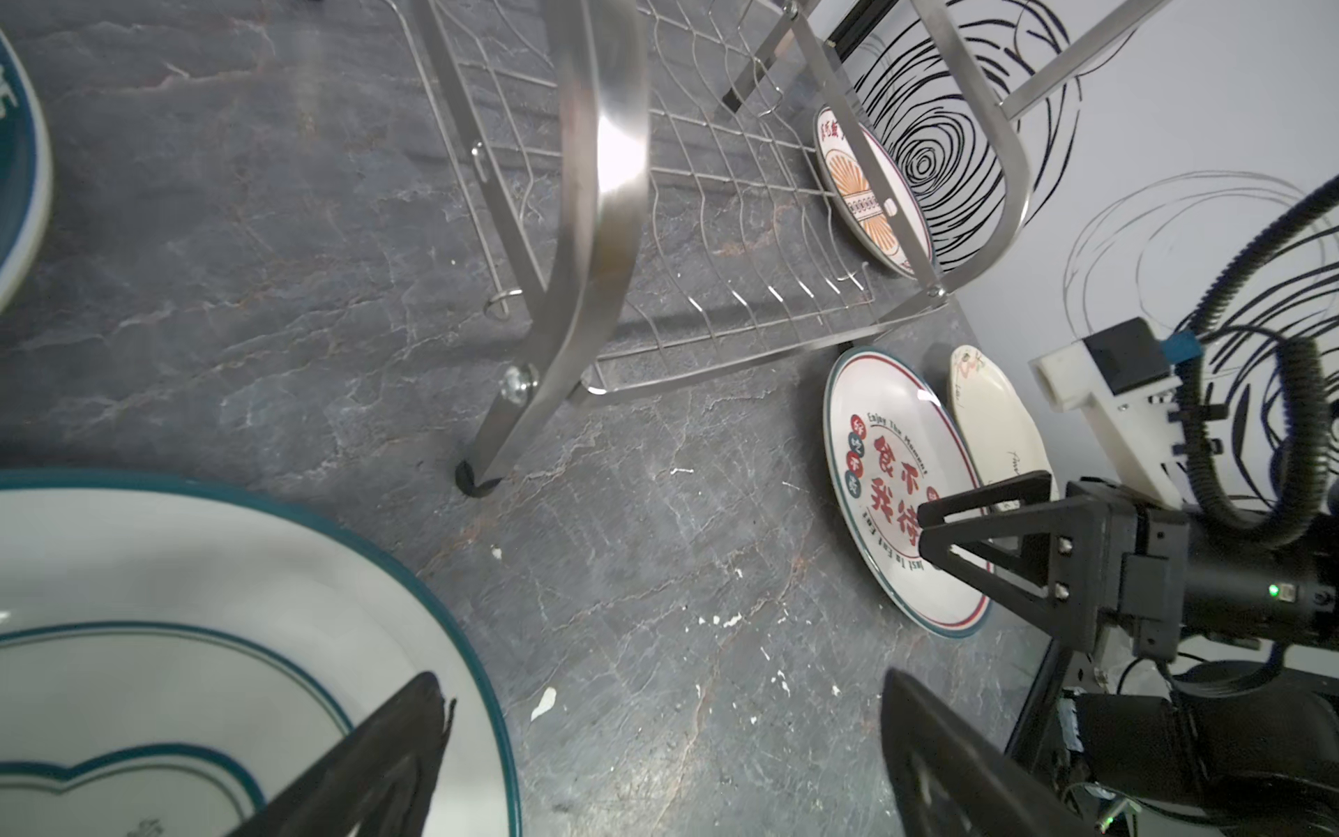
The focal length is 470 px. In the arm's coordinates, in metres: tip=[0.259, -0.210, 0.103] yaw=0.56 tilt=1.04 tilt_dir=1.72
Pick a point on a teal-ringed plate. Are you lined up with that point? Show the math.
Teal-ringed plate: at (182, 615)
Where the gripper would land if lowered vertically: (504, 684)
Error right in the image ≈ -0.090 m
Error up in the image ≈ 0.017 m
Image right, in the arm's axes = (cos(yaw), sin(yaw)) = (cos(0.56), sin(0.56)) = (0.847, 0.531)
Image up, in the arm's axes = (-sin(yaw), cos(yaw)) = (-0.531, 0.847)
Move = error right × image right + error up × image up = -0.090 × (0.847, 0.531) + 0.017 × (-0.531, 0.847) = (-0.085, -0.033) m
Target = tip + move = (0.259, -0.210) + (-0.085, -0.033) = (0.174, -0.243) m
Length of the move = √((-0.085)² + (-0.033)²) = 0.091 m
Lined up (within 0.02 m)? 0.091 ≥ 0.02, so no
